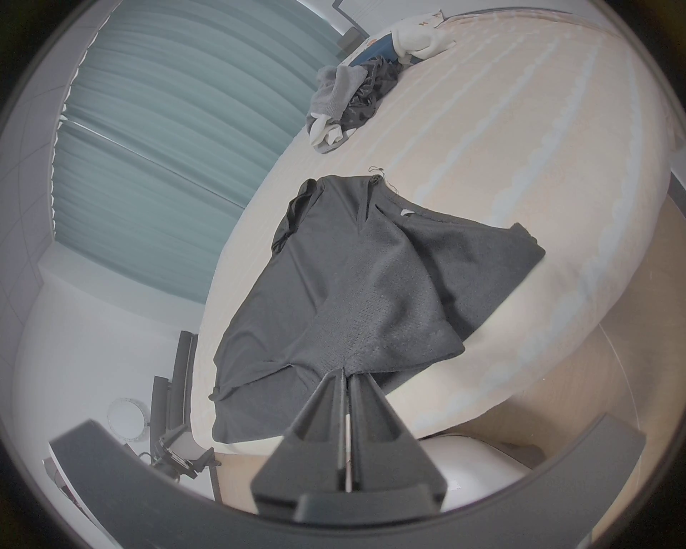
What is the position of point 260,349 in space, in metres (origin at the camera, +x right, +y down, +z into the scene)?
(-0.137, 0.124, 0.280)

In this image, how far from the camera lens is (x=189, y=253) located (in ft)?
5.47

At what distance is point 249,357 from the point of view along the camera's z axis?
0.30 m

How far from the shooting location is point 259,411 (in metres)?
0.22

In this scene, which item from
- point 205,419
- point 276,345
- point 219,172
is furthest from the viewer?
point 219,172

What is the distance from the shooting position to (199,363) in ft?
2.38

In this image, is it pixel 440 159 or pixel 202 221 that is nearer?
pixel 440 159

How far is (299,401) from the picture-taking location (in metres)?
0.18

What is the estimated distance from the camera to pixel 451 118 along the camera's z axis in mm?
164

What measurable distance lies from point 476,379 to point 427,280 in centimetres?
7.0

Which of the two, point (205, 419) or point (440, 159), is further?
point (205, 419)

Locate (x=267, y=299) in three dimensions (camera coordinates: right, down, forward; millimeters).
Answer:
(-140, 46, 328)

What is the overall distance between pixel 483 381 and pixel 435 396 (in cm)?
3.2

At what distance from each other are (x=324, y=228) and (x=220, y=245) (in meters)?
1.98

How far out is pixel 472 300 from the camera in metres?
0.10

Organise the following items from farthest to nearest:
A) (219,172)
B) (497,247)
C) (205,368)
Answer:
(219,172), (205,368), (497,247)

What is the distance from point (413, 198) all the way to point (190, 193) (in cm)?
193.4

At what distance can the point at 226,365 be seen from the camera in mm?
377

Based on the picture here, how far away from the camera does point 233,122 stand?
105.6 centimetres

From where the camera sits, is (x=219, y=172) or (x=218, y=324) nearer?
(x=218, y=324)

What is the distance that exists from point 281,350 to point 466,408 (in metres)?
0.22

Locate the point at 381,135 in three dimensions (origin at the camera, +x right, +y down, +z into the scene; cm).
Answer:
(6.4, -23.1, 26.0)

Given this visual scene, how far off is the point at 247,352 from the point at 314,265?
22.7 cm
